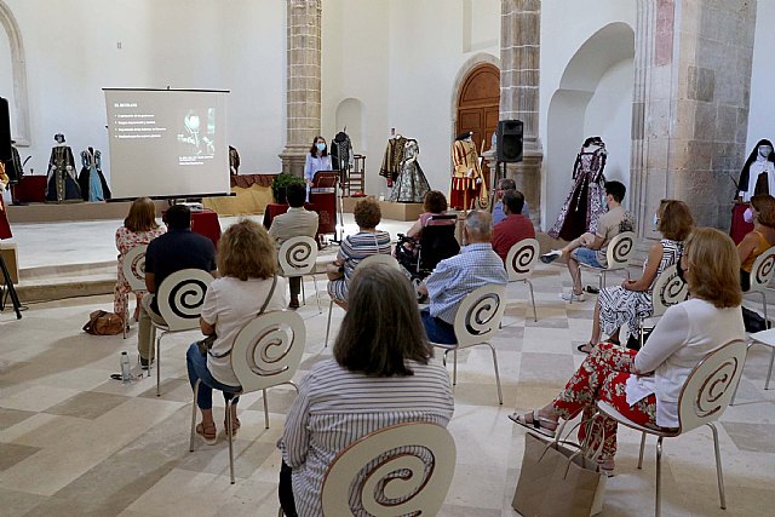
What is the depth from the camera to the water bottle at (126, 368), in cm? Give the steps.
Edges: (124, 351), (127, 382)
Physical size parallel to the image plane ≈ 18.7 cm
Size in the image = √((127 − 124)² + (382 − 351)²) = 31 px
Focal length ≈ 710 px
Depth = focal length × physical size ÷ size in the image = 710 × 18.7 ÷ 31 = 428.3 cm
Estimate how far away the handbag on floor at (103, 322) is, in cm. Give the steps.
Edges: (82, 327), (123, 327)
Physical size parallel to the image plane ≈ 30.2 cm
Size in the image = 123 − 82 = 41 px
Depth = focal length × physical size ÷ size in the image = 710 × 30.2 ÷ 41 = 523.0 cm
